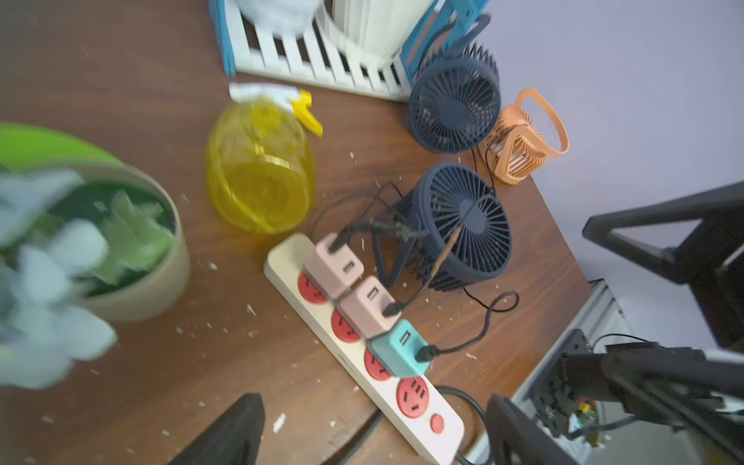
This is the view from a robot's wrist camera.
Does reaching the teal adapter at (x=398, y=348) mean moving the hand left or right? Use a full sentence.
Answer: Aligning the TCP with the teal adapter at (x=398, y=348) requires a shift to the right.
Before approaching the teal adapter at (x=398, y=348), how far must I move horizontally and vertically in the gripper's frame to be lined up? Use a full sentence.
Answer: The sideways and vertical offset from the gripper's axis to the teal adapter at (x=398, y=348) is 2.1 centimetres to the right and 7.2 centimetres down.
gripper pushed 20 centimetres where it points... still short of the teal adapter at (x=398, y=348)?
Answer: no
